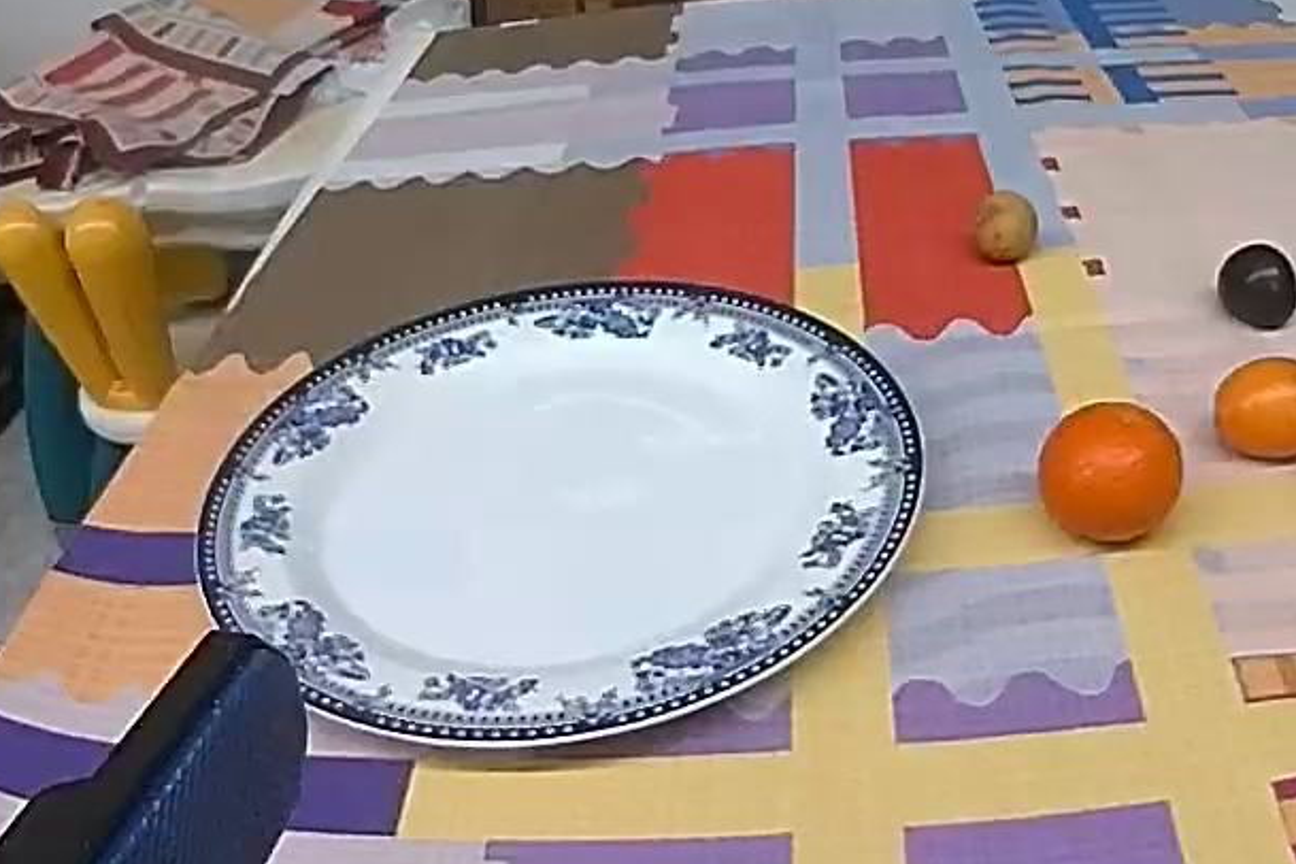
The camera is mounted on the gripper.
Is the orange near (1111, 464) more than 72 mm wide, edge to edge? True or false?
False
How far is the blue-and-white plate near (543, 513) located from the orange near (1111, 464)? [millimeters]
Around 165 mm
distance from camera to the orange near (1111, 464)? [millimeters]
Around 342 mm
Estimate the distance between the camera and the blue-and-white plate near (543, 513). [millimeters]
Around 376 mm
